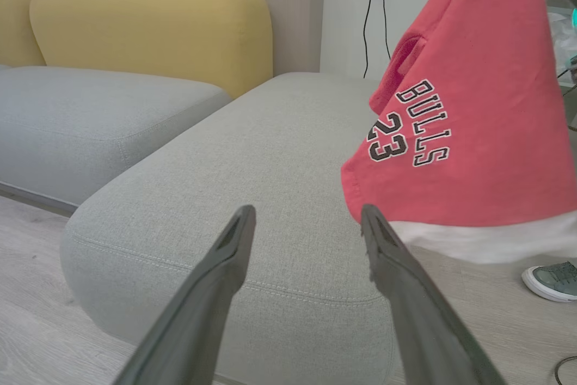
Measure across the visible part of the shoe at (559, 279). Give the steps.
True size ≈ 10.0 cm
Endpoints: (557, 264), (562, 301)
Size in the image = √((562 − 557)² + (301 − 264)²) = 37 px
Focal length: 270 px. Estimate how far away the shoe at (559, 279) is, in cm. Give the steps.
Depth = focal length × true size ÷ size in the image = 270 × 10.0 ÷ 37 = 73.0 cm
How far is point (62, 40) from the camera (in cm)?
121.5
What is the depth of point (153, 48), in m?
1.099
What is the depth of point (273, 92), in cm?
92.7
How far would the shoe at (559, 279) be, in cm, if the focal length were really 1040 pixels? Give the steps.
Depth = focal length × true size ÷ size in the image = 1040 × 10.0 ÷ 37 = 281.1 cm
